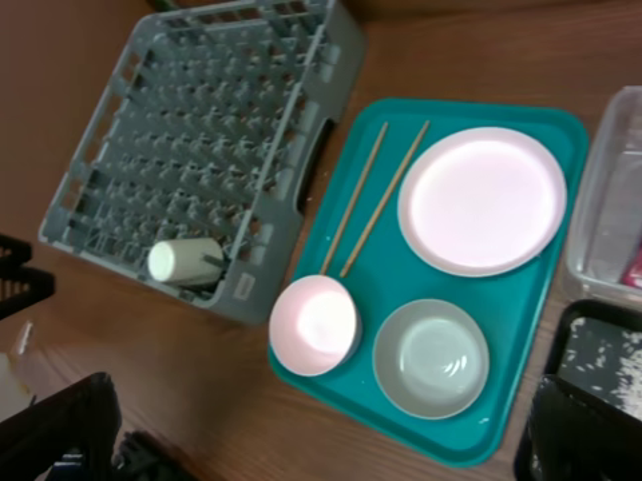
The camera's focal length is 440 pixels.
Pixel (586, 134) nearer to the lens than pixel (39, 128)?
=> Yep
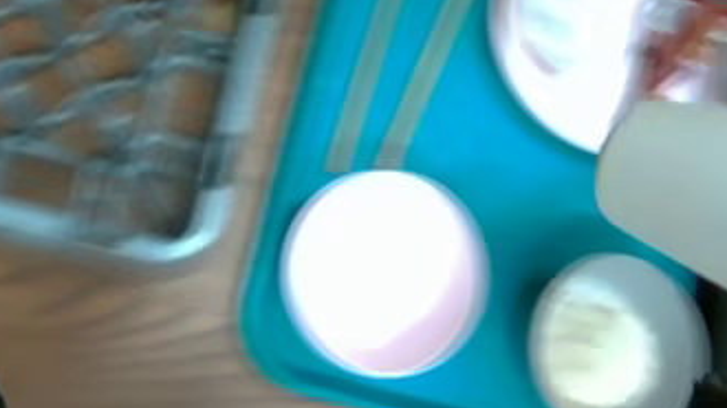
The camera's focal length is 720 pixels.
Pixel (666, 36) nearer to the lens than pixel (164, 146)?
=> Nope
